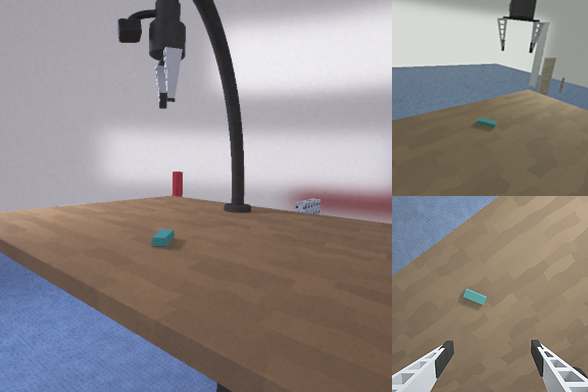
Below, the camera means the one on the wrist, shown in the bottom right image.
Question: Is the block seen at (475, 297) found on the right side of the jaws from the camera's view? Yes or no?
Answer: No

Question: What is the remaining forward travel for the fingers to reach the block seen at (475, 297), in mm? Leave out the unit.
Answer: 250

